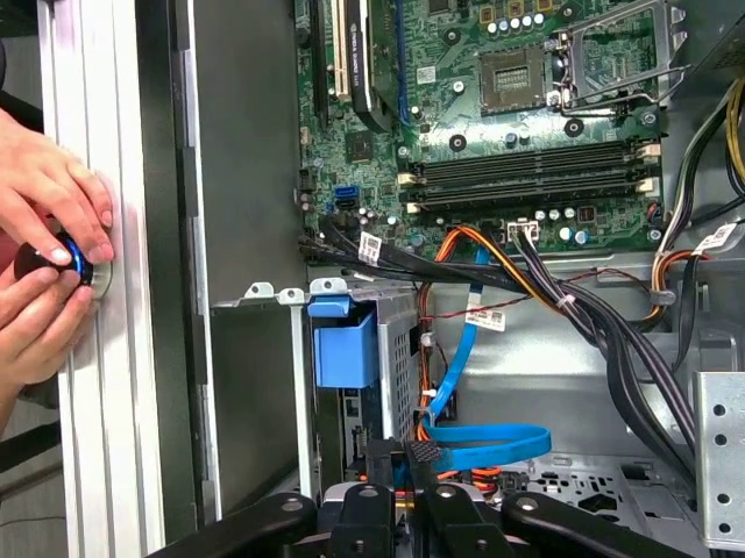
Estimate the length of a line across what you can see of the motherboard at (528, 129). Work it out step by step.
Actual size ≈ 24.6 cm
Edges: (300, 129), (662, 129)
Apparent size = 662 - 300 = 362 px
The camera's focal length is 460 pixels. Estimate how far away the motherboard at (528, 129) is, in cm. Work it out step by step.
Depth = focal length · actual size / apparent size = 460 · 24.6 / 362 = 31.3 cm
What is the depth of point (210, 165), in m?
0.224
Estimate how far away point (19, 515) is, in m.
1.221
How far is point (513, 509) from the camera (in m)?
0.106
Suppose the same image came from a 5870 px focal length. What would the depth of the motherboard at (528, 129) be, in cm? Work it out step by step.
Depth = focal length · actual size / apparent size = 5870 · 24.6 / 362 = 398.9 cm
